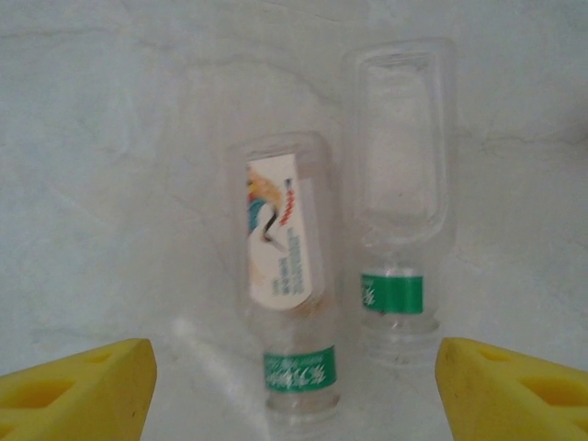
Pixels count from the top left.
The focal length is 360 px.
If the bare bottle located at (401, 184) moves to the left, does it get farther from the gripper? (Y/N) N
Going by the photo, to move the labelled bottle located at (283, 276) to where the bare bottle located at (401, 184) is, would you go right or left? Right
relative to the bare bottle located at (401, 184), is the labelled bottle located at (283, 276) down or up in the photo Down
